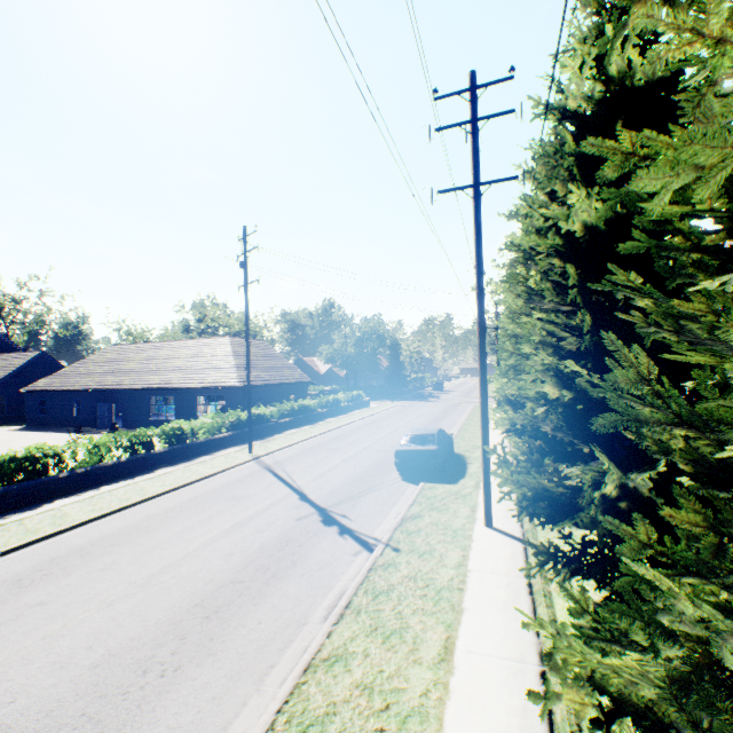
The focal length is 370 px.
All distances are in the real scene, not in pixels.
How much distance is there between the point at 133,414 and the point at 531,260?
109 ft

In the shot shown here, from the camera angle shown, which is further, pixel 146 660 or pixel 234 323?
pixel 234 323

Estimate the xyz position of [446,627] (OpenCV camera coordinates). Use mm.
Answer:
(1274, 4171, 5867)

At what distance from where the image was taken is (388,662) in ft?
17.0

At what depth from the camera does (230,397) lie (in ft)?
89.7

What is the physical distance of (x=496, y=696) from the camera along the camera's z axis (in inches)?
181

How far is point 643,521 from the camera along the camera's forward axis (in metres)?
2.34

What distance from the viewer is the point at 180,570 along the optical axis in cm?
800

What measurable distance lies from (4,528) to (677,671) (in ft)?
49.1

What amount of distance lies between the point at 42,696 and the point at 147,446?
13687mm

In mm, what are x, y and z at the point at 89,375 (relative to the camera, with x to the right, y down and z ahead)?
(-25919, 805, 34344)

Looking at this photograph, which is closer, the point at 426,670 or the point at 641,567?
the point at 641,567

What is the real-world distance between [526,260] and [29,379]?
53957mm

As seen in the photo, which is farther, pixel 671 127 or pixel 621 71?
pixel 621 71

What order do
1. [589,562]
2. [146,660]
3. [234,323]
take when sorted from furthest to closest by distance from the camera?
[234,323], [589,562], [146,660]

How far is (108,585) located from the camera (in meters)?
7.52

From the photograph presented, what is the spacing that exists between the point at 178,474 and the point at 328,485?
677 cm

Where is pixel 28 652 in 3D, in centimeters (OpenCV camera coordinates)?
(-530, 447, 574)

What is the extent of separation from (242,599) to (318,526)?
3.36 m

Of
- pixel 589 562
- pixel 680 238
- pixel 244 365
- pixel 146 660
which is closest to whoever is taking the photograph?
pixel 680 238

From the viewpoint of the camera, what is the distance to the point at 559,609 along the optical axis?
635 centimetres

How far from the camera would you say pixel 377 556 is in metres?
8.19

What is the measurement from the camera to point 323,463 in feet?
56.2
